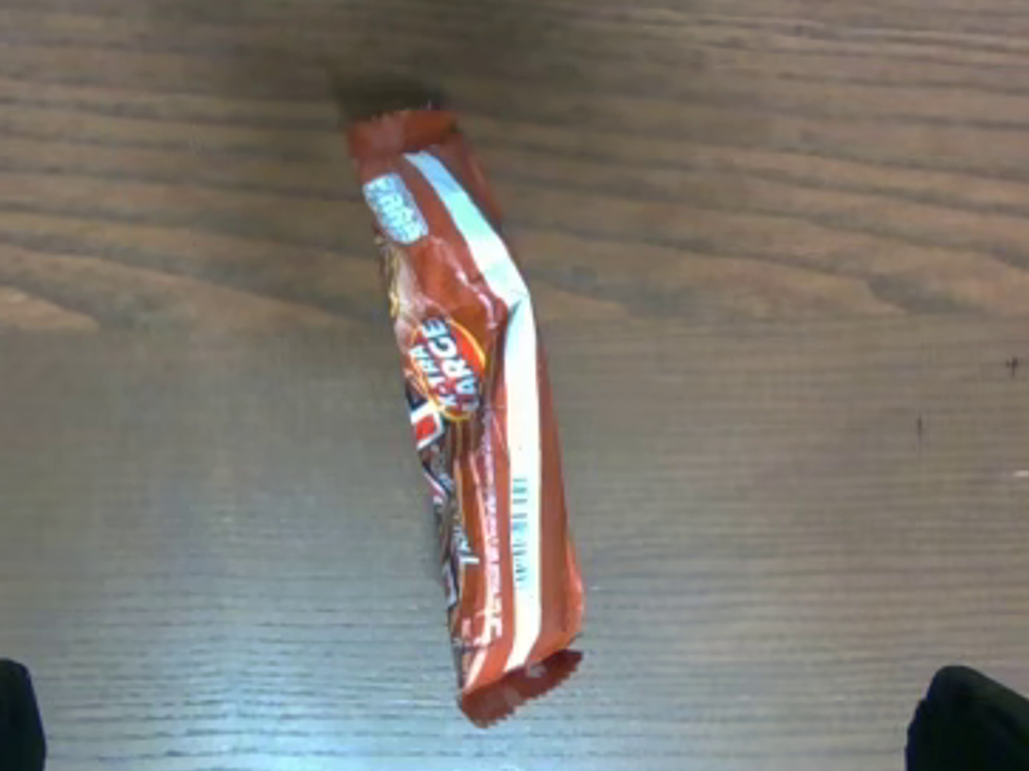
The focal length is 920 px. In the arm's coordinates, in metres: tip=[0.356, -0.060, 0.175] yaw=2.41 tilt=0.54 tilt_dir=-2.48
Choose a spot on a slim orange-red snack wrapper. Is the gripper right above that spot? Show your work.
Slim orange-red snack wrapper: pixel (457, 299)
Going straight down, the gripper lands at: (403, 550)
Error right in the picture ≈ 0.012 m
Error up in the picture ≈ 0.072 m
Picture right, in the arm's axes = (cos(yaw), sin(yaw)) = (cos(2.41), sin(2.41)) = (-0.744, 0.668)
Picture up, in the arm's axes = (-sin(yaw), cos(yaw)) = (-0.668, -0.744)
Move = error right × picture right + error up × picture up = 0.012 × (-0.744, 0.668) + 0.072 × (-0.668, -0.744) = (-0.057, -0.046) m
Goal = tip + move = (0.356, -0.060) + (-0.057, -0.046) = (0.299, -0.106) m
Distance to move = √((-0.057)² + (-0.046)²) = 0.073 m
Lined up (within 0.02 m)? 0.073 ≥ 0.02, so no
